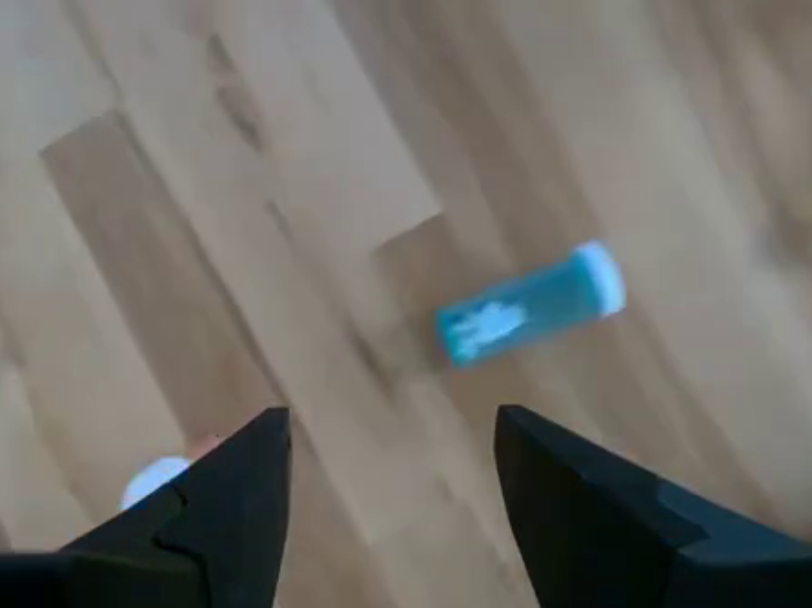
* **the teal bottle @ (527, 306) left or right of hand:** Right.
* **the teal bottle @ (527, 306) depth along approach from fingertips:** 11.1 cm.
